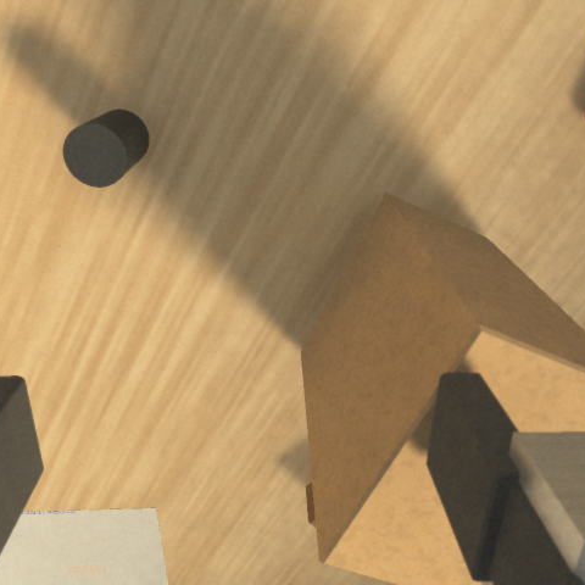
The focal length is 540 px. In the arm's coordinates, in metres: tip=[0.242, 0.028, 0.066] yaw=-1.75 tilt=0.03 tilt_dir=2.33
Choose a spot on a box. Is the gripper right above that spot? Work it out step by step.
Box: at (391, 368)
Going straight down, the gripper lands at: (252, 247)
Offset right in the image ≈ 0.034 m
Offset up in the image ≈ -0.003 m
Image right, in the arm's axes = (cos(yaw), sin(yaw)) = (cos(-1.75), sin(-1.75)) = (-0.178, -0.984)
Image up, in the arm's axes = (-sin(yaw), cos(yaw)) = (0.984, -0.178)
Move = offset right · image right + offset up · image up = 0.034 · (-0.178, -0.984) + (-0.003) · (0.984, -0.178) = (-0.009, -0.033) m
Target = tip + move = (0.242, 0.028) + (-0.009, -0.033) = (0.233, -0.005) m
Length of the move = √((-0.009)² + (-0.033)²) = 0.034 m
Lined up (within 0.02 m)? 0.034 ≥ 0.02, so no
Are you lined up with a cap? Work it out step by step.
Cap: at (105, 148)
Going straight down, the gripper lands at: (252, 247)
Offset right in the image ≈ -0.038 m
Offset up in the image ≈ 0.039 m
Image right, in the arm's axes = (cos(yaw), sin(yaw)) = (cos(-1.75), sin(-1.75)) = (-0.178, -0.984)
Image up, in the arm's axes = (-sin(yaw), cos(yaw)) = (0.984, -0.178)
Move = offset right · image right + offset up · image up = -0.038 · (-0.178, -0.984) + 0.039 · (0.984, -0.178) = (0.045, 0.030) m
Target = tip + move = (0.242, 0.028) + (0.045, 0.030) = (0.287, 0.058) m
Length of the move = √(0.045² + 0.030²) = 0.054 m
Lined up (within 0.02 m)? 0.054 ≥ 0.02, so no
